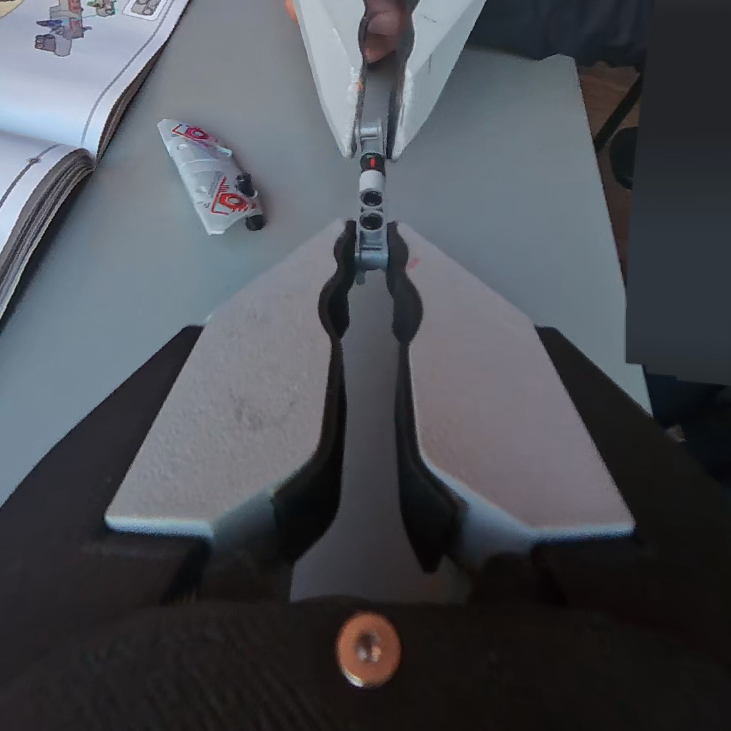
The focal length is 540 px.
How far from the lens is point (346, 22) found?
14.9cm

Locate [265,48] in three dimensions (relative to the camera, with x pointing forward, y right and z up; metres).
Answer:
(0.263, -0.053, 0.171)

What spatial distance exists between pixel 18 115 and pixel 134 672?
226mm

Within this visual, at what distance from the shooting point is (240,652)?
5.5 centimetres

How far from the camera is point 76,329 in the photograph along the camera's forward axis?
7.05 inches

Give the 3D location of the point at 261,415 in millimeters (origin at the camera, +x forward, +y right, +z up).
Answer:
(81, -15, -6)

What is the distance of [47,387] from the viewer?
17.0 cm

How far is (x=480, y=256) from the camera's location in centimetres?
23.1

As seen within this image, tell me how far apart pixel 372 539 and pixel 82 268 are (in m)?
0.135

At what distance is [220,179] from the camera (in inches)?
7.64

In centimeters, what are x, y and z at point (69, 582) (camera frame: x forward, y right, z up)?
(6.4, -3.2, -2.3)

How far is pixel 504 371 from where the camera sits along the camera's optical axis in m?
0.087

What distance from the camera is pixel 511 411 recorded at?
0.081 m

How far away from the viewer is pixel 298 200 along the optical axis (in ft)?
0.730
